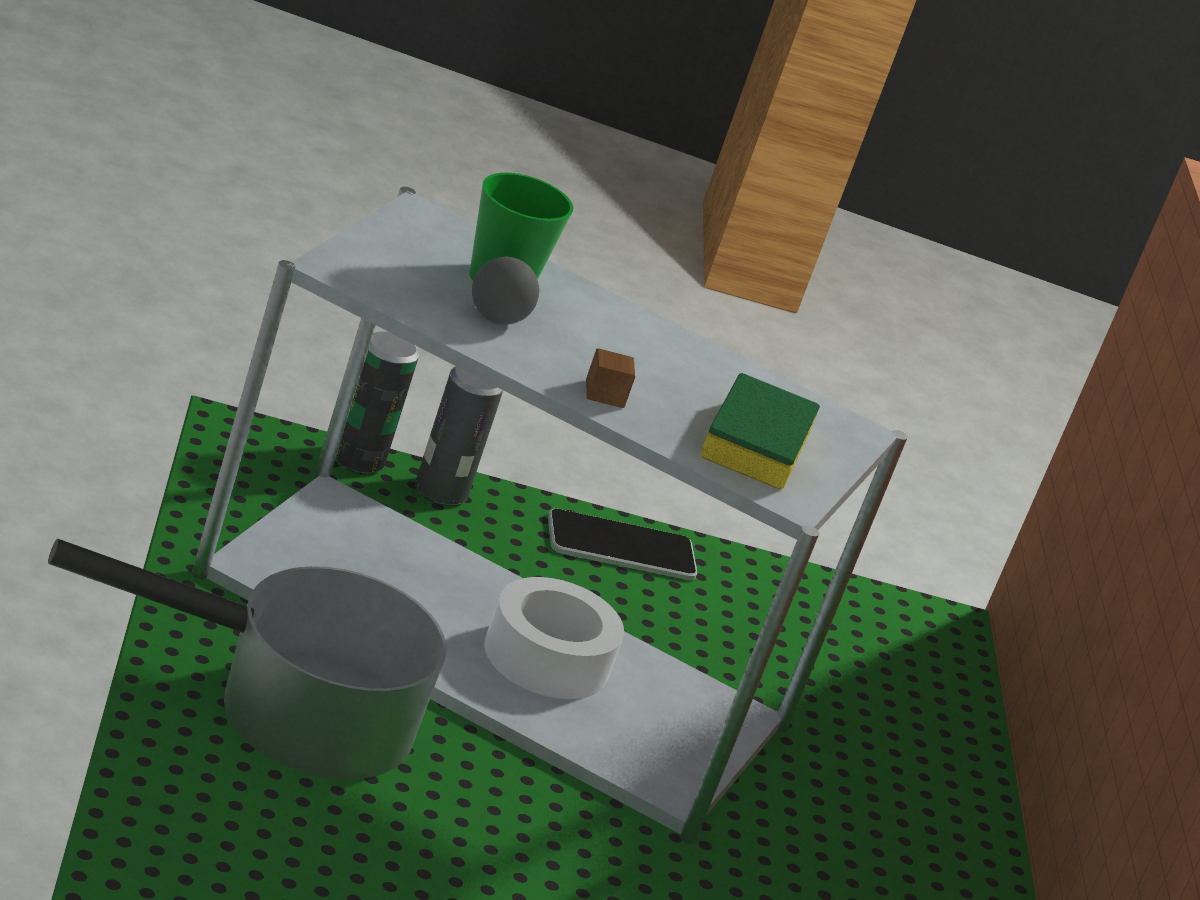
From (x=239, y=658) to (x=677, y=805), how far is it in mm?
395

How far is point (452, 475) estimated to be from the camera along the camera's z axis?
2902 millimetres

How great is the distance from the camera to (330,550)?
2775 millimetres

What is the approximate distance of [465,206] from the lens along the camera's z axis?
5224 mm

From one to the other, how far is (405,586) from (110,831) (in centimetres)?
47.2

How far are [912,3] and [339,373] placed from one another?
1.14 meters

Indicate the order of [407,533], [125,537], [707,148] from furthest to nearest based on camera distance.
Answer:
[707,148]
[125,537]
[407,533]

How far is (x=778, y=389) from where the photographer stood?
255.7cm

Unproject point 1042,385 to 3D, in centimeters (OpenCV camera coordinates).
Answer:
(76.8, -11.2, 530.6)

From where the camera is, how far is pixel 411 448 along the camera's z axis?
449.3 centimetres

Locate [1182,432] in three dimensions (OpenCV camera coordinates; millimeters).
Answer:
(499, -15, 2616)

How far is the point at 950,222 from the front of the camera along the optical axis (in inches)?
222.97

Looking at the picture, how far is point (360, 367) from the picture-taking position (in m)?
2.82

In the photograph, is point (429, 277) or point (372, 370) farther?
point (372, 370)

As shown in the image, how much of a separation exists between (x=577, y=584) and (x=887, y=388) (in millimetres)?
2310

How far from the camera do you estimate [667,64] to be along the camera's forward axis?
5612mm

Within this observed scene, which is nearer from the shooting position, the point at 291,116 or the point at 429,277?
the point at 429,277

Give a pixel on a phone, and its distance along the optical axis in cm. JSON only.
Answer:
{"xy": [621, 544], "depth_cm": 294.5}
